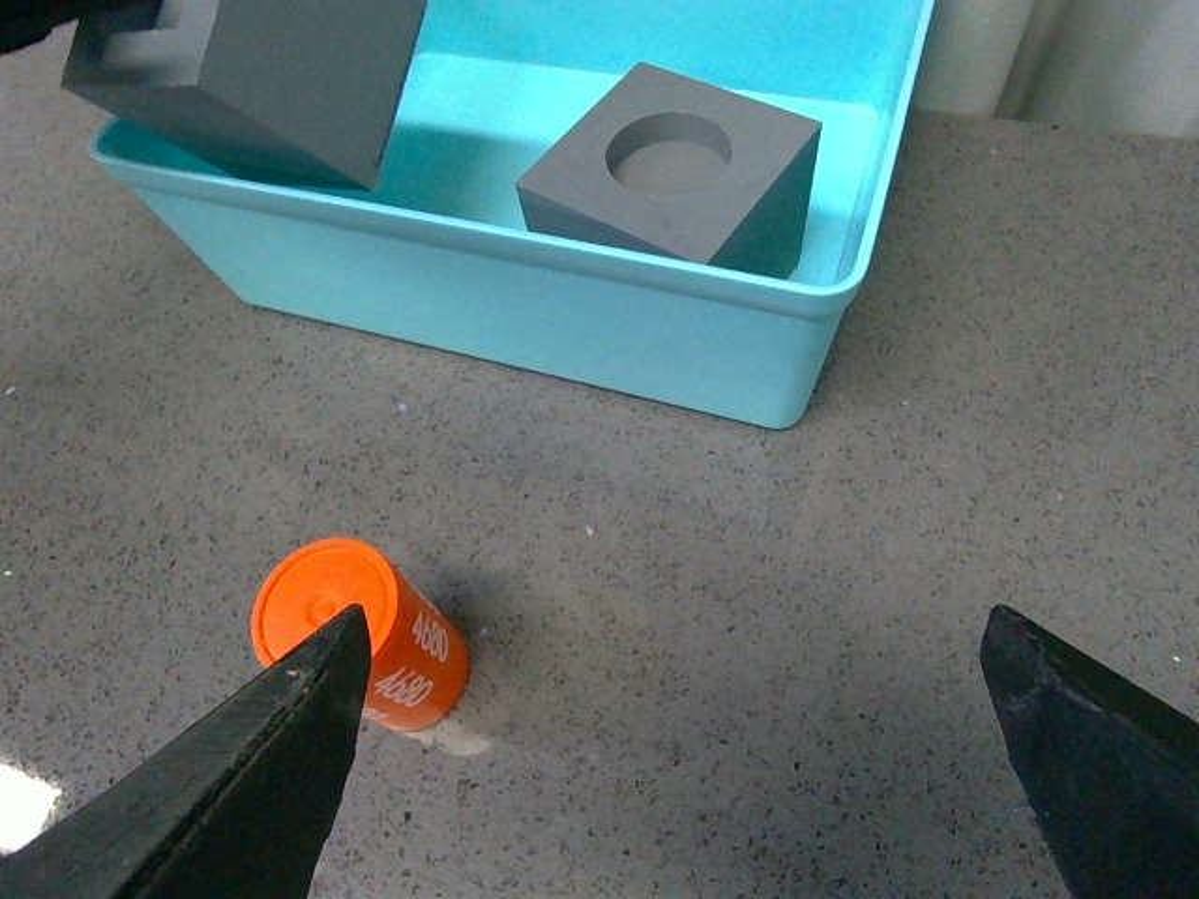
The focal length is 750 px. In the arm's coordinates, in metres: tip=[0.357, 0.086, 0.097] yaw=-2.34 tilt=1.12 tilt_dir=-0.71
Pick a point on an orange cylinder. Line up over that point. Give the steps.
Orange cylinder: at (418, 650)
Where the gripper would land: (690, 822)
Error right in the image ≈ -0.081 m
Error up in the image ≈ 0.042 m
Image right, in the arm's axes = (cos(yaw), sin(yaw)) = (cos(-2.34), sin(-2.34)) = (-0.696, -0.718)
Image up, in the arm's axes = (-sin(yaw), cos(yaw)) = (0.718, -0.696)
Move = error right × image right + error up × image up = -0.081 × (-0.696, -0.718) + 0.042 × (0.718, -0.696) = (0.087, 0.029) m
New position = tip + move = (0.357, 0.086) + (0.087, 0.029) = (0.444, 0.115) m
Distance to move = √(0.087² + 0.029²) = 0.092 m
Lined up to begin with (within 0.02 m)? 0.092 ≥ 0.02, so no
